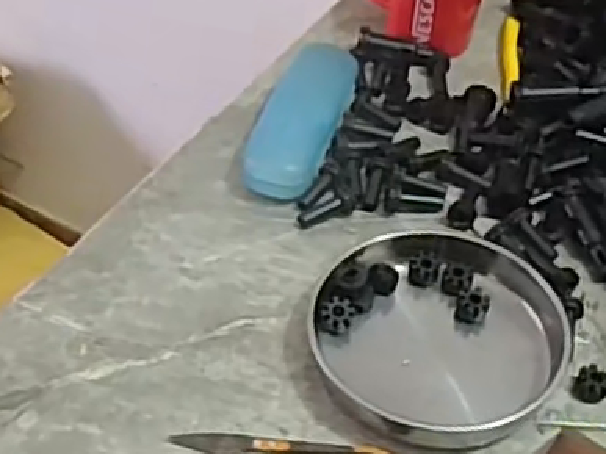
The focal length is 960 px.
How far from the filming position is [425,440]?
501 millimetres

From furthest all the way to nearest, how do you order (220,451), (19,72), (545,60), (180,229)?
(19,72) > (545,60) > (180,229) > (220,451)

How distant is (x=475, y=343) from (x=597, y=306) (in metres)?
0.082

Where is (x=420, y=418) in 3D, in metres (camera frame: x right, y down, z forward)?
(0.062, 0.102, 0.509)

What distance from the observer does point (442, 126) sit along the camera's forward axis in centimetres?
68.8

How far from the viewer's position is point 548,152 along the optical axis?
25.84 inches

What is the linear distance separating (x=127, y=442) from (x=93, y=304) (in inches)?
3.89

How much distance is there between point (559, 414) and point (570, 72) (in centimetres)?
29.5

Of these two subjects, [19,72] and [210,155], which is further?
[19,72]

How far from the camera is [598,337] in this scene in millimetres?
568

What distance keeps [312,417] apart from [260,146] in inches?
7.86

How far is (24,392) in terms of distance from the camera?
1.704ft

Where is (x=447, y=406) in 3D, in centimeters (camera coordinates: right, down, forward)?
(7.9, 9.8, 52.3)

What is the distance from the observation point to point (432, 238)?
0.599 meters

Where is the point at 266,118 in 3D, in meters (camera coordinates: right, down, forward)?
(-0.024, -0.074, 0.651)

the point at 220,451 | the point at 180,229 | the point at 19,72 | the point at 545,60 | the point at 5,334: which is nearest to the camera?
the point at 220,451

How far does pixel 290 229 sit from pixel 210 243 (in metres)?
0.052

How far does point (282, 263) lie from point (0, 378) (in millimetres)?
179

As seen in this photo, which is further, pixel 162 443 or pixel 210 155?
pixel 210 155

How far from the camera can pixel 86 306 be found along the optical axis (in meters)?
0.563

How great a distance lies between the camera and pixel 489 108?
0.698 m

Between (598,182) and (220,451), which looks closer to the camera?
(220,451)

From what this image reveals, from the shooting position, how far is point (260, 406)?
1.695ft
